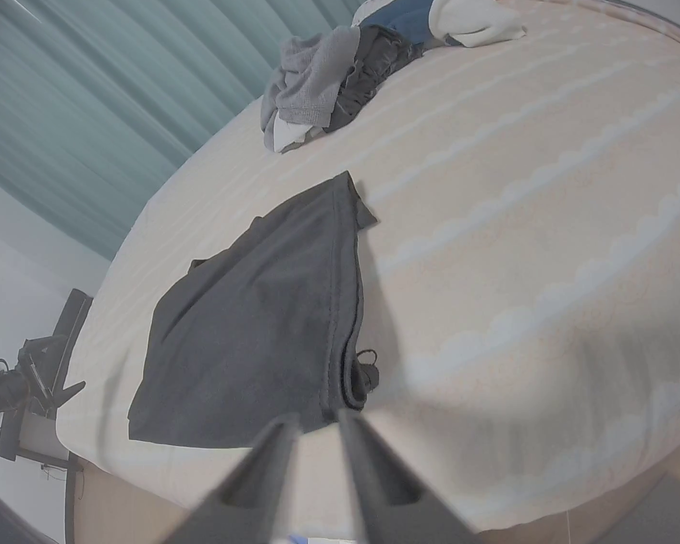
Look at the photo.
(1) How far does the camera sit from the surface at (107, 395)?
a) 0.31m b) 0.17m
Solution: a
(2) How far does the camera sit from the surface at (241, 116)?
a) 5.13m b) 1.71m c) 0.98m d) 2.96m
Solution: c
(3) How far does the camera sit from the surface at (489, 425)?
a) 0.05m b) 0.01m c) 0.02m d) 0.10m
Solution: d
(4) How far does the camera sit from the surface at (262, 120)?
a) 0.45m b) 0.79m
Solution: a
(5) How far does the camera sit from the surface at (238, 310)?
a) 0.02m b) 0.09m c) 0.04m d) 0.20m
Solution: d
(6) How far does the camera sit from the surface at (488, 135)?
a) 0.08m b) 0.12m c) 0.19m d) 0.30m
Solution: c
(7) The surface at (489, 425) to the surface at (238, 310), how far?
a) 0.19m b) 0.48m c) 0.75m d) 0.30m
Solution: a
